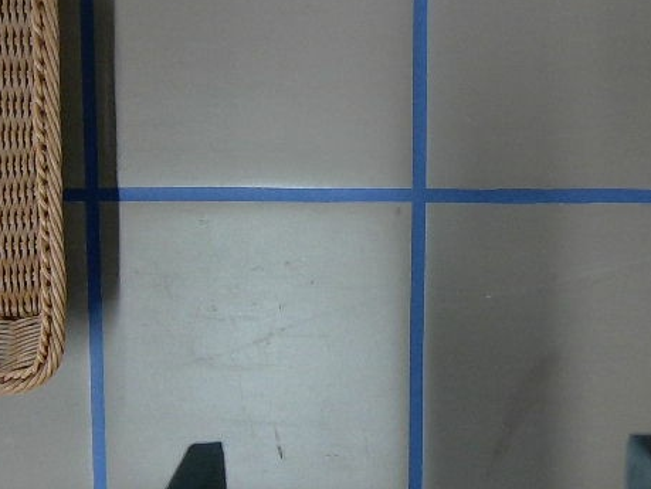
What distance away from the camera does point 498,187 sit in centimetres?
46.0

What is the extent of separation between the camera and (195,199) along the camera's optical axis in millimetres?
483

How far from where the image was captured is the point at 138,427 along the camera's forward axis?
51.0 centimetres

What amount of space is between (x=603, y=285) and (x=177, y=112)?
33.0 centimetres

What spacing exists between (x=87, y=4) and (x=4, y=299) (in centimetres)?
22.0

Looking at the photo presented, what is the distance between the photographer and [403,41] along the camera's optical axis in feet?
1.487

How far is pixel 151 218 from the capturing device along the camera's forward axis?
1.602ft

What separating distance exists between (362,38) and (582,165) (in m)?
0.179

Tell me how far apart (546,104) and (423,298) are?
16.4cm

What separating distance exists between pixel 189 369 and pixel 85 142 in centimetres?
18.2

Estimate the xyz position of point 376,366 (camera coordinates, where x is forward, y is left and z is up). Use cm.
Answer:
(48.6, -3.8, -9.0)

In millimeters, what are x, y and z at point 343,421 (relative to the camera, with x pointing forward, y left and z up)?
(494, -14, -132)

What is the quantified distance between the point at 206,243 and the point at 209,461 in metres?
0.356

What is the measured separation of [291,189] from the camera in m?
0.475

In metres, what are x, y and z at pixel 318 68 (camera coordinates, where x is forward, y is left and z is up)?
(0.462, 0.005, 0.125)

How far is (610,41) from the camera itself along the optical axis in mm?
439

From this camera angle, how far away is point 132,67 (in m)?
0.475

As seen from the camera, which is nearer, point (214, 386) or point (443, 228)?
point (443, 228)

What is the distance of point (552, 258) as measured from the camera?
462mm

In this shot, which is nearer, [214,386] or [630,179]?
[630,179]

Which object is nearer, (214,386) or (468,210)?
(468,210)
